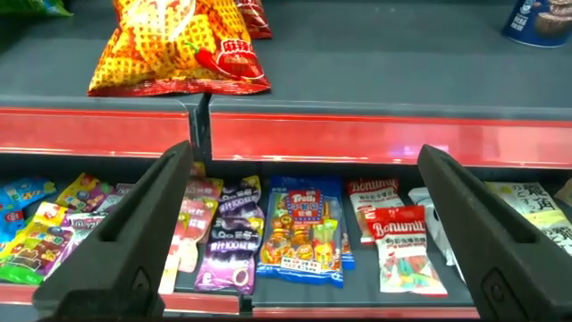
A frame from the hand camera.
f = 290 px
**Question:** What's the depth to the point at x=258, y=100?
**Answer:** 221 mm.

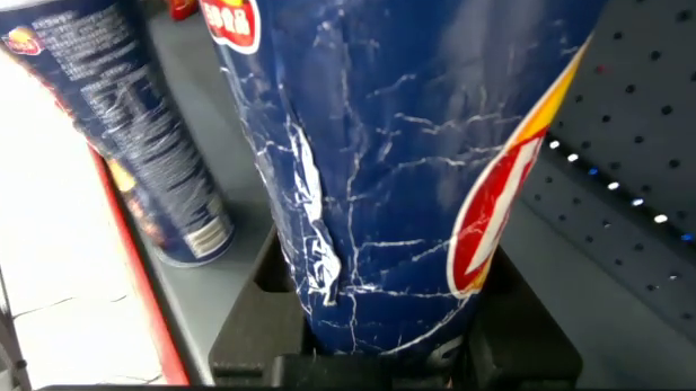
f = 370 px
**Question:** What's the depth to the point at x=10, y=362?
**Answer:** 418 mm.

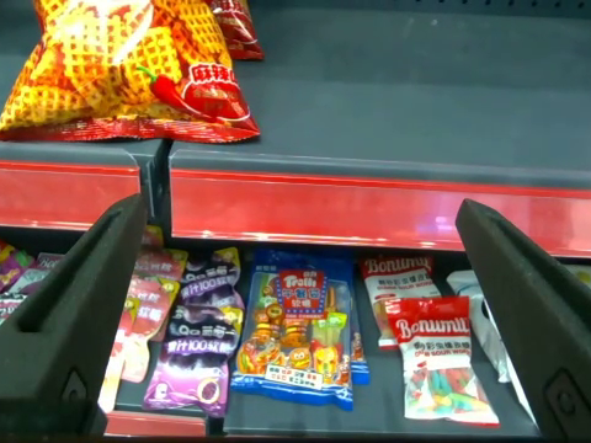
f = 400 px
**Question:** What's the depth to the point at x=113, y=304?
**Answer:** 95 mm.

